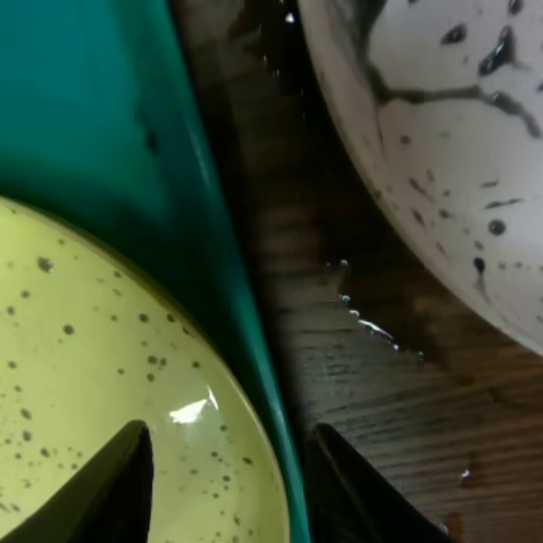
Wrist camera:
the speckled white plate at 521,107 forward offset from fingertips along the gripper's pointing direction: 1 in
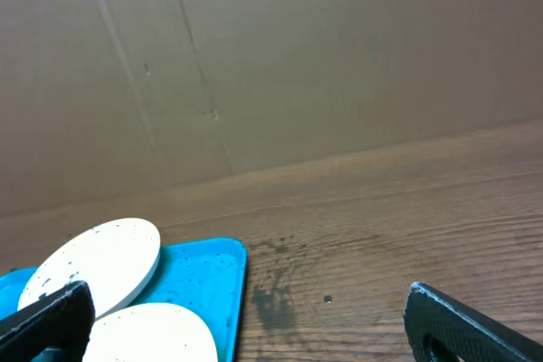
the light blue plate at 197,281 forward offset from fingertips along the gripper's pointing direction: 9 in
